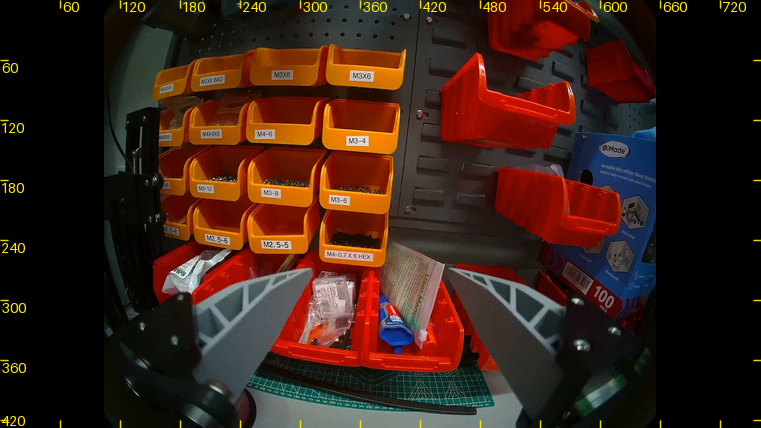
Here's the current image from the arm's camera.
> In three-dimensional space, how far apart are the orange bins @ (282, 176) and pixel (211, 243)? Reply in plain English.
The vector from the orange bins @ (282, 176) to pixel (211, 243) has a length of 0.149 metres.
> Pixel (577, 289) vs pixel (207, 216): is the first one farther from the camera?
No.
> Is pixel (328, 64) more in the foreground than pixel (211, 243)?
Yes.
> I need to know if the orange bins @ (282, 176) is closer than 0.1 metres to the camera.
No.
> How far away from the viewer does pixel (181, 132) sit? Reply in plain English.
The image puts pixel (181, 132) at a depth of 0.247 metres.
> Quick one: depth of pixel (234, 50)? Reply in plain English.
The estimated depth of pixel (234, 50) from the camera is 0.286 metres.
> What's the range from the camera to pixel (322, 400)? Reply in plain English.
The z-distance from the camera to pixel (322, 400) is 0.243 metres.
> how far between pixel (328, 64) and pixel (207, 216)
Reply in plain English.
Straight-line distance, pixel (328, 64) to pixel (207, 216): 0.291 metres.
